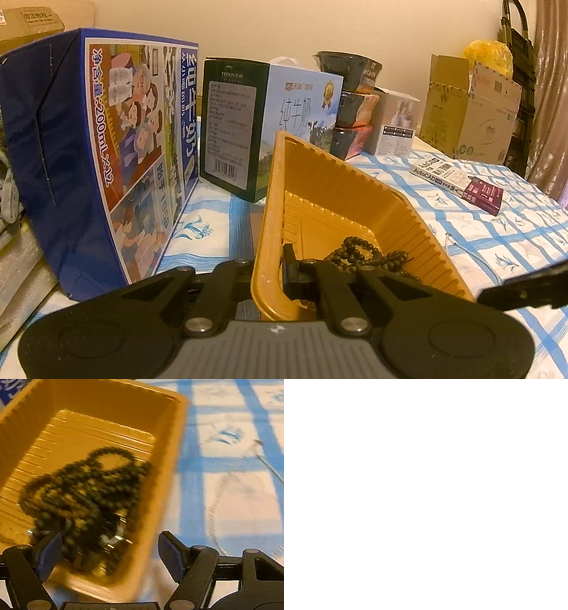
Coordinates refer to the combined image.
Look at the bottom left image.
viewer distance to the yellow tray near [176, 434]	10.4 inches
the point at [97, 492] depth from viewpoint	9.9 inches
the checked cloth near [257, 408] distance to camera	13.6 inches
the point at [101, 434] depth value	12.9 inches
